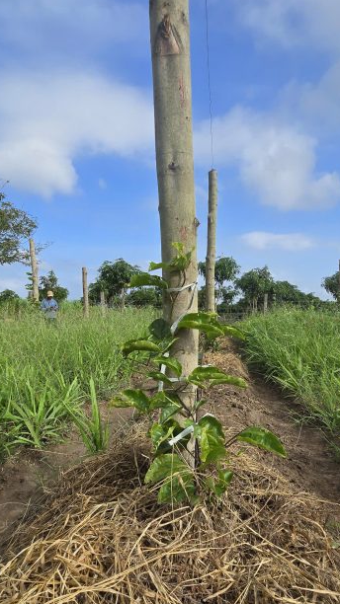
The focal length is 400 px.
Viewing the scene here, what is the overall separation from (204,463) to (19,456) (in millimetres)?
1948

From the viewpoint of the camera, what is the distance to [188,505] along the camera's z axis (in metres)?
1.34

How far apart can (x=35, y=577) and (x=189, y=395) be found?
0.79 metres

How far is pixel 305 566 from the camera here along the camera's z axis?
1231 mm

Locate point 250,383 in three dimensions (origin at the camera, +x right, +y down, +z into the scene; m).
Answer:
(1.08, 1.10, 5.21)

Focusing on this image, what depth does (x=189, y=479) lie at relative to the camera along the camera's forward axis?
4.47 ft

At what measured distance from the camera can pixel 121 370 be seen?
196 inches

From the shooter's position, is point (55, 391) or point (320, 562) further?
point (55, 391)

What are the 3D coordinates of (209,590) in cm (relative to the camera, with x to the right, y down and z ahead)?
(12, 86, 110)

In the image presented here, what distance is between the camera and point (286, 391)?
4.75m

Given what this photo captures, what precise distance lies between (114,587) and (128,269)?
23253 mm

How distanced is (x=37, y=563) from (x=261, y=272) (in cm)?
2948

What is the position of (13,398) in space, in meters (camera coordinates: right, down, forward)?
(-1.28, 0.79, 3.20)

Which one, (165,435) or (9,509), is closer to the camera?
(165,435)

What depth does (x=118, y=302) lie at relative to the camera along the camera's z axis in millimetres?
17688

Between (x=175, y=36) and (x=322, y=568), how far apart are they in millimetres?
1985

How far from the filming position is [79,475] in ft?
5.66

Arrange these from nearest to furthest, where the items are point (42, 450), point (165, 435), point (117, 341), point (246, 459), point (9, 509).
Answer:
point (165, 435) → point (246, 459) → point (9, 509) → point (42, 450) → point (117, 341)

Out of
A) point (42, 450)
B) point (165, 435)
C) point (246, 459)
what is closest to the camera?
point (165, 435)

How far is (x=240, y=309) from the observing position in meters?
28.6

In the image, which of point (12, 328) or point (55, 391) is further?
point (12, 328)

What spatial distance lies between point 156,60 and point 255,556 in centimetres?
183

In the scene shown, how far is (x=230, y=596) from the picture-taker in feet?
3.62
